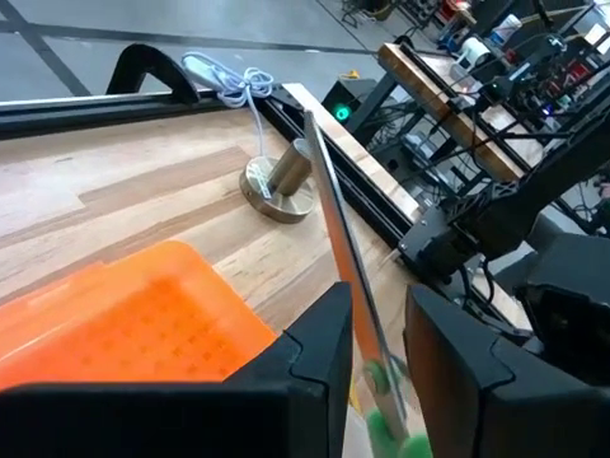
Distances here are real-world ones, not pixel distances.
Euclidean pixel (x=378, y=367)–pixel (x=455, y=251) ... 481 mm.
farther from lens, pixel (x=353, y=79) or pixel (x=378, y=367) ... Pixel (x=353, y=79).
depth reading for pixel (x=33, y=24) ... 1803 mm.
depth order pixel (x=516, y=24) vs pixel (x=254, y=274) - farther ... Pixel (x=516, y=24).
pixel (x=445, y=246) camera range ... 565 mm.
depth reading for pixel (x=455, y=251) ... 559 mm.
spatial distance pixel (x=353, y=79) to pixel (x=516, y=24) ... 1366 mm.
